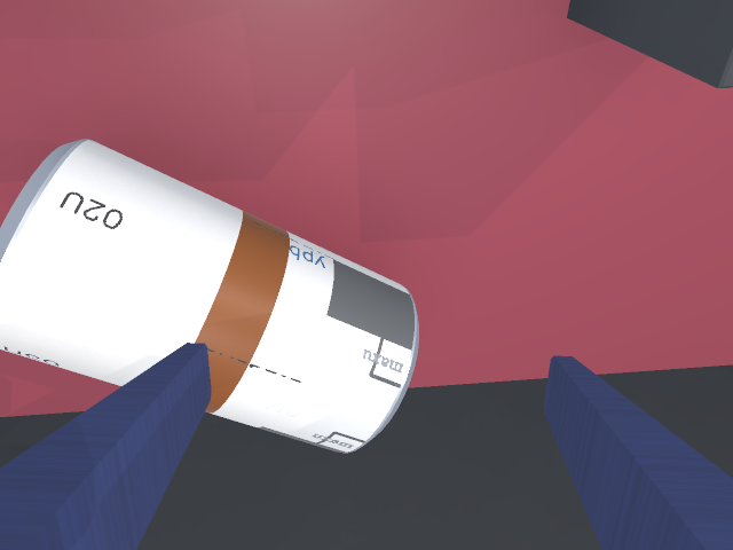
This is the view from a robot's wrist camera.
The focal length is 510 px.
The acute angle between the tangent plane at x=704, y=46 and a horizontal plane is 90 degrees.
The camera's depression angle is 54 degrees.
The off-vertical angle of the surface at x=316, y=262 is 2 degrees.
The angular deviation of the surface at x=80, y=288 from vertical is 65 degrees.
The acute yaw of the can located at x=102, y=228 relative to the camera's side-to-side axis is 32 degrees.
